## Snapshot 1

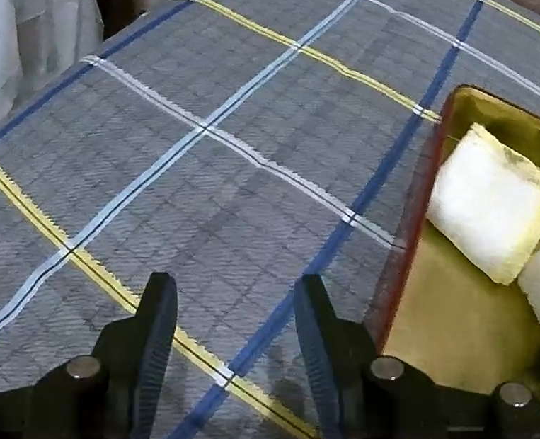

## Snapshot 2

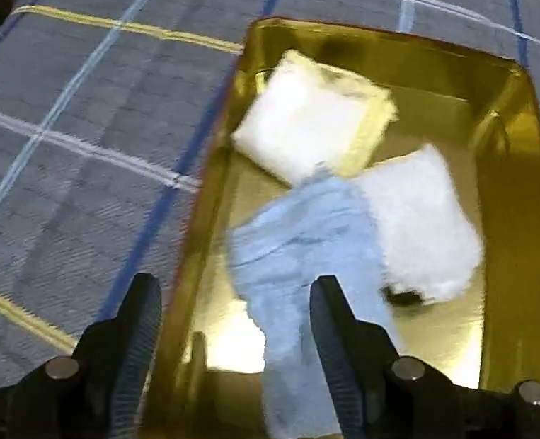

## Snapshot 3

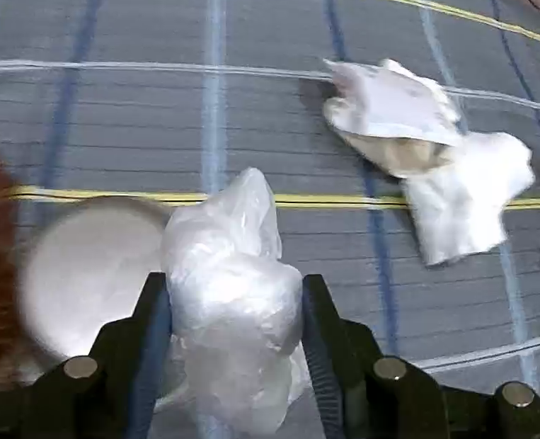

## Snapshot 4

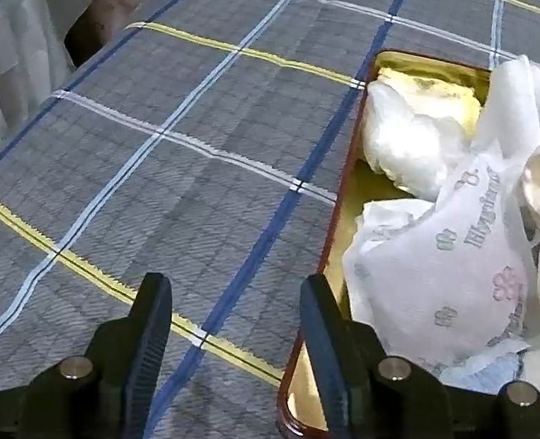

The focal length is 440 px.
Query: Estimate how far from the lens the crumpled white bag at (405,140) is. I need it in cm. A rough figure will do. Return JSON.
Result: {"value_cm": 21}
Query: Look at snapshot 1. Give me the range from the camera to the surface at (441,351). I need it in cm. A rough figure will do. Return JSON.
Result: {"value_cm": 20}
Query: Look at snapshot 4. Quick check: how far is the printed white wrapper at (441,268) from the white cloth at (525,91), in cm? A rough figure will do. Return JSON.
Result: {"value_cm": 9}
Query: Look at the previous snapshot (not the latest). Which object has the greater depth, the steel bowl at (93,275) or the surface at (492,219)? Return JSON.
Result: {"value": "surface at (492,219)"}
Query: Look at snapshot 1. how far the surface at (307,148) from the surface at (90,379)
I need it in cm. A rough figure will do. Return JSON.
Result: {"value_cm": 21}
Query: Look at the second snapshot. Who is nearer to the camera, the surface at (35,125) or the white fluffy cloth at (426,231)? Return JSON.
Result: {"value": "white fluffy cloth at (426,231)"}
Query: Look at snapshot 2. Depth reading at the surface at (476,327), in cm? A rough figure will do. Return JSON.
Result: {"value_cm": 21}
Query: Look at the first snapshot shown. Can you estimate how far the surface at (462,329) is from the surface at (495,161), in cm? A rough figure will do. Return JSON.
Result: {"value_cm": 10}
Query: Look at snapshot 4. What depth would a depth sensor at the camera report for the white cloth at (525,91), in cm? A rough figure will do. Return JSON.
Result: {"value_cm": 17}
